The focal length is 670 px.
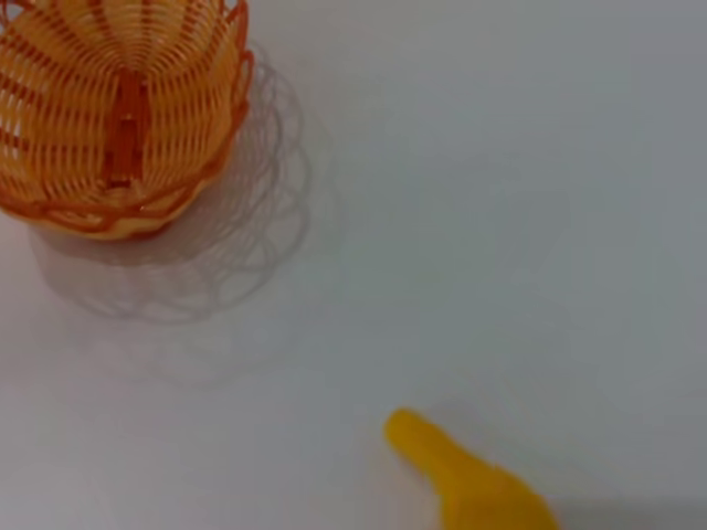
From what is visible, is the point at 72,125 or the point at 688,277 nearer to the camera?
the point at 688,277

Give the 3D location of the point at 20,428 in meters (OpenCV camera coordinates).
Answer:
(-0.113, 0.054, 0.225)

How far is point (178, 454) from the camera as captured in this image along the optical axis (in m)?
0.22

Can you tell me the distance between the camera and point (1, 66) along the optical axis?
303 millimetres

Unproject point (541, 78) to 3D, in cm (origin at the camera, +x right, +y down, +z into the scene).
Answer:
(9.3, -9.6, 34.4)

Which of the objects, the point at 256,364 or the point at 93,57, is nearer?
the point at 256,364

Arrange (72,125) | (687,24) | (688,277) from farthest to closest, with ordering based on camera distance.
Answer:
1. (687,24)
2. (72,125)
3. (688,277)

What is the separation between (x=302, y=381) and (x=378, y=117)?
0.492 feet

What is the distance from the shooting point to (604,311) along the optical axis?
251 millimetres

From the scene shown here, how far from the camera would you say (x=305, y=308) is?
10.01 inches

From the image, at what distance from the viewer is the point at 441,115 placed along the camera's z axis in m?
0.33

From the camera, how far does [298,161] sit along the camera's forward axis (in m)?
0.31

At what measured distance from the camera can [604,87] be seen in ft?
1.11

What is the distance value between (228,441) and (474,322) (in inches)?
3.84

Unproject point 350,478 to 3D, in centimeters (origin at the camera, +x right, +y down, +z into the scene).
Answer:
(-0.3, 6.7, 21.2)

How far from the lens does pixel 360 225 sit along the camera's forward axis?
0.924ft

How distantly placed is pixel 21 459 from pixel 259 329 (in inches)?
3.43

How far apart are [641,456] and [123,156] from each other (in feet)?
0.79

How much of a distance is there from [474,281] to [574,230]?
5.1 cm

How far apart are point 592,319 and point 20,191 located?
226mm

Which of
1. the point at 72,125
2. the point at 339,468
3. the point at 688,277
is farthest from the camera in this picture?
the point at 72,125

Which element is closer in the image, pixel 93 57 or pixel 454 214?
pixel 454 214

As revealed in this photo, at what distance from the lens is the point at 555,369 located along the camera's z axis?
0.775ft
